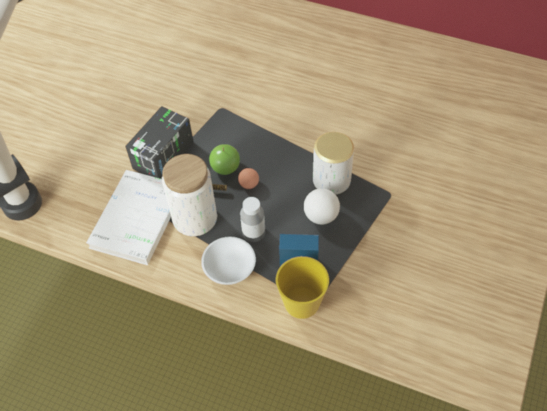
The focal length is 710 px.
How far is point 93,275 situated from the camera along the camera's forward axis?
88.30 inches

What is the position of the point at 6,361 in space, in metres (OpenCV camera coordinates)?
(-0.789, 0.459, 2.091)

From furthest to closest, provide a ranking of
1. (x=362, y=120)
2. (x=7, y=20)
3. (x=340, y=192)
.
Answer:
(x=362, y=120)
(x=340, y=192)
(x=7, y=20)

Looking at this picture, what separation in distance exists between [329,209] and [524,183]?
40.2 centimetres

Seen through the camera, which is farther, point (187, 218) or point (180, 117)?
point (180, 117)

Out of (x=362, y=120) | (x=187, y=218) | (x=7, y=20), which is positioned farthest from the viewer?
(x=362, y=120)

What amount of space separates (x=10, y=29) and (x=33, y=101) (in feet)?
0.823

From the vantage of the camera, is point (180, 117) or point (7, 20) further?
point (180, 117)

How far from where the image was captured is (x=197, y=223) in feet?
4.268

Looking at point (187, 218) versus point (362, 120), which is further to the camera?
point (362, 120)

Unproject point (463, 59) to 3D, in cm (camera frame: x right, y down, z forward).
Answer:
(42.3, -32.6, 158.0)

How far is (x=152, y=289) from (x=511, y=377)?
64.0cm

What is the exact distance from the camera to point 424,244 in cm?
131.9

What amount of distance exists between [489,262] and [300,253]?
35.3 centimetres

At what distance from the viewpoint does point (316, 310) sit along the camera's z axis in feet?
4.039

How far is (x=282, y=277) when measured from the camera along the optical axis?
121.5 cm

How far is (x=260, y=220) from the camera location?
4.200 feet

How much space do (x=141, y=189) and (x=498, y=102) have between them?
0.772 m

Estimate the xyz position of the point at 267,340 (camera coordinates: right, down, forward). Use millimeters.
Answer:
(-19, 402, 2106)

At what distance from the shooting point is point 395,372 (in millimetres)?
1184

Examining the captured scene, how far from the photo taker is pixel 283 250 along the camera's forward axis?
1.229 m

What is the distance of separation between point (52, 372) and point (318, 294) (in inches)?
44.93

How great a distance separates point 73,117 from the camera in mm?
1515
